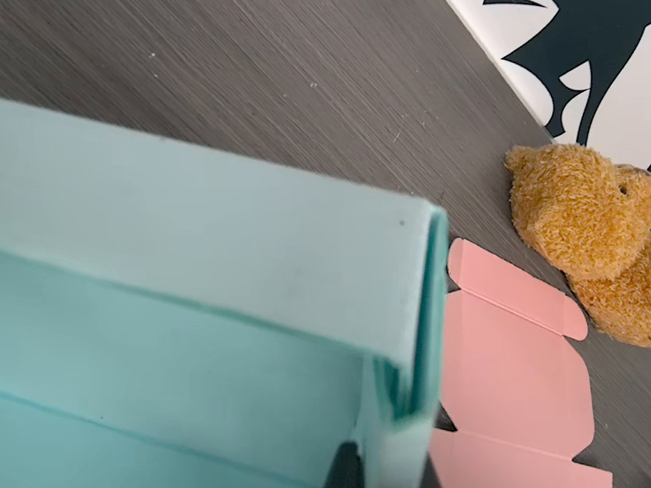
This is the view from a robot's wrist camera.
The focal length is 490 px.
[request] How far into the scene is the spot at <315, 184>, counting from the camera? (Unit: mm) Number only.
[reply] 90
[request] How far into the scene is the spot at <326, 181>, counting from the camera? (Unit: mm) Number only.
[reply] 91
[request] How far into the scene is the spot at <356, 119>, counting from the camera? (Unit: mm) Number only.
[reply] 374
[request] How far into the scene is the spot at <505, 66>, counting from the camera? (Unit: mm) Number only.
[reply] 540
